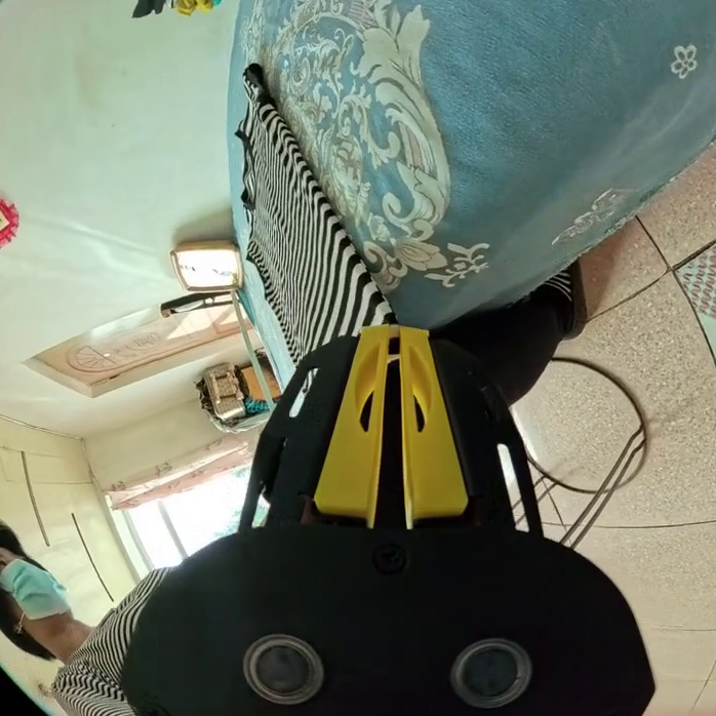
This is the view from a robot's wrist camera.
point (390, 78) depth (from camera): 4.0 inches
point (257, 143) z-depth: 17.0 inches
proximity winner point (502, 184) vs point (612, 496): point (502, 184)
point (253, 222) depth value: 27.6 inches
depth reading for point (283, 206): 14.9 inches
depth reading for point (608, 445): 19.0 inches
